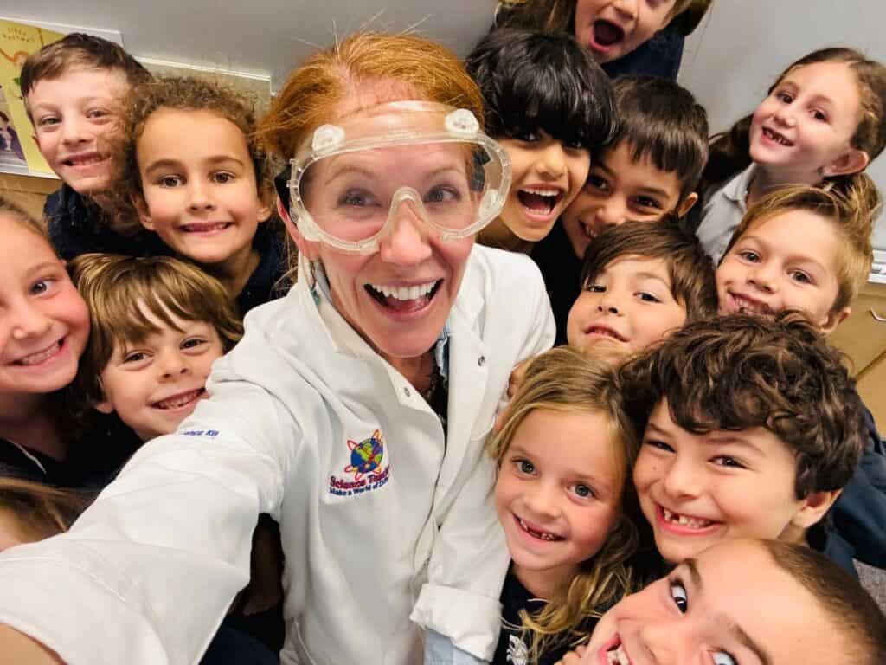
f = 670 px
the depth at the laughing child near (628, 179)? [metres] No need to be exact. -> 0.76
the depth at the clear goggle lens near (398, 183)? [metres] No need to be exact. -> 0.48
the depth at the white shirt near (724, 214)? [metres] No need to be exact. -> 0.90
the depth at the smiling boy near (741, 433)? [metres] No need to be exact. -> 0.52
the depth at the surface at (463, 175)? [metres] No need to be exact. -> 0.51
